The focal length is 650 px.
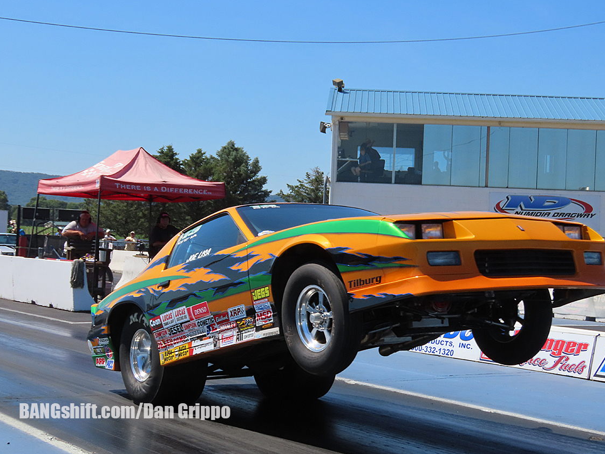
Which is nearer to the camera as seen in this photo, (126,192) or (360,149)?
(126,192)

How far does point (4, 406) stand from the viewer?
550 cm

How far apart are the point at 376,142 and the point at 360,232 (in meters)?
23.2

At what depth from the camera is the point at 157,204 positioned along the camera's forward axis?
6650cm

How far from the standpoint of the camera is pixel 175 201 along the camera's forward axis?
1772 centimetres

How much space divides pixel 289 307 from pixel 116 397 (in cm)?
271

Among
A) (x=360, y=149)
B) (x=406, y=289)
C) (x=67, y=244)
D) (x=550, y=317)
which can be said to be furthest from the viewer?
(x=360, y=149)

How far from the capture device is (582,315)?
15210mm

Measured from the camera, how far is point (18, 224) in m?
18.9

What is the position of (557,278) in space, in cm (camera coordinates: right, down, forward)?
(159, 32, 405)

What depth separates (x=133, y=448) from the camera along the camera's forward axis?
14.5ft

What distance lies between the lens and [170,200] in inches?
697

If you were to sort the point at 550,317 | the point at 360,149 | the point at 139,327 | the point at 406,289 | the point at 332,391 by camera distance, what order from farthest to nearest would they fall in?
the point at 360,149 > the point at 332,391 > the point at 139,327 > the point at 550,317 > the point at 406,289

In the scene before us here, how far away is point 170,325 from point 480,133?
2351 cm

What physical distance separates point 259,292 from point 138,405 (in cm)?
196

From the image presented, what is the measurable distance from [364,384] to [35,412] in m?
3.49

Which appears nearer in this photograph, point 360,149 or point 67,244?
point 67,244

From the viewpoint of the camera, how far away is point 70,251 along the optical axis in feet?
50.5

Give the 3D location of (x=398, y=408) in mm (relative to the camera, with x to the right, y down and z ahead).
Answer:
(899, 1698, 6061)

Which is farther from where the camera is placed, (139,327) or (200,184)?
(200,184)

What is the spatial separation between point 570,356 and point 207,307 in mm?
5192

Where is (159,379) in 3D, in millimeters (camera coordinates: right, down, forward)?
(-1185, 1266, 5363)

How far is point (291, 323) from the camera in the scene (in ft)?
14.0
